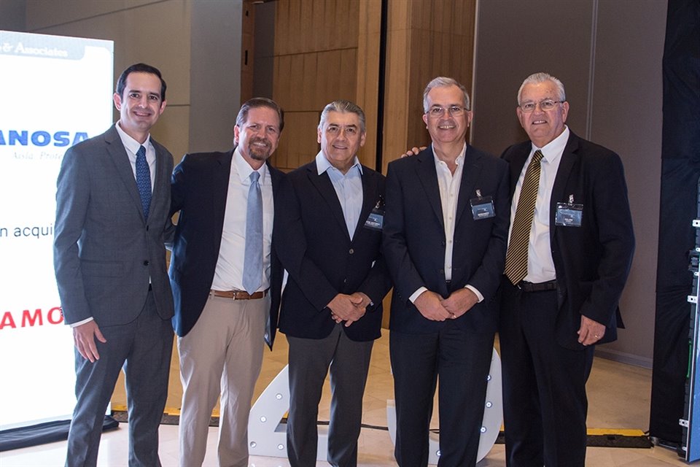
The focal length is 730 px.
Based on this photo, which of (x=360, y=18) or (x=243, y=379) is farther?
(x=360, y=18)

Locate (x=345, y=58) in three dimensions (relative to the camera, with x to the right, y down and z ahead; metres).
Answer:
(-0.05, -2.01, 8.40)

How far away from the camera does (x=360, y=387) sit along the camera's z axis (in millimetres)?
3262

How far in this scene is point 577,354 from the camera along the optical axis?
3.06m

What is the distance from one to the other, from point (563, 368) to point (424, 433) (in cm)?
65

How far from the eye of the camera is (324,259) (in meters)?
3.15

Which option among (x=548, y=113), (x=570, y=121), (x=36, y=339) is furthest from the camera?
(x=570, y=121)

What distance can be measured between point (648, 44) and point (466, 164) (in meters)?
3.62

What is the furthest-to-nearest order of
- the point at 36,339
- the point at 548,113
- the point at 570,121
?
the point at 570,121 → the point at 36,339 → the point at 548,113

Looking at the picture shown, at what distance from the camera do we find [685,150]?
4.06m

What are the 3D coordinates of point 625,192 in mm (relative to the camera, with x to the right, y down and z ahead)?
(1148, -171, 3045)

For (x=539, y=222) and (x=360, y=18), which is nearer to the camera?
(x=539, y=222)

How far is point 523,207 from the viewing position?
3100mm

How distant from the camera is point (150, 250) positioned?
2900 mm

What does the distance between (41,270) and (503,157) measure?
243cm

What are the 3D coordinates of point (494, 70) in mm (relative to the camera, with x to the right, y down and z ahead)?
(1397, -1581, 7102)

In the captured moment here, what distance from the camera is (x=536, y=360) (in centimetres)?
308

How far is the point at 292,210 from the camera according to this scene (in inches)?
124

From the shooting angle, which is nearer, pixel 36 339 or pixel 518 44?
pixel 36 339

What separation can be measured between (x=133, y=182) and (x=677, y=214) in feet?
9.67

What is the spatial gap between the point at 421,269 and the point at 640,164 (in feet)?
12.2

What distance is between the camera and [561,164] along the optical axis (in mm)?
3053

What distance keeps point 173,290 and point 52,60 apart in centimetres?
151
